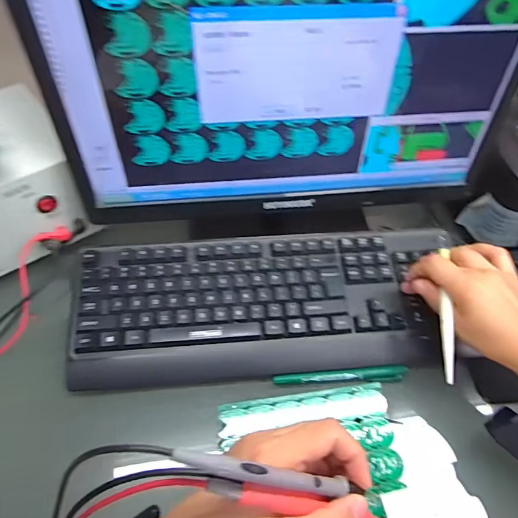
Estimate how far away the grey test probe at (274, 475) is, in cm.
22.1
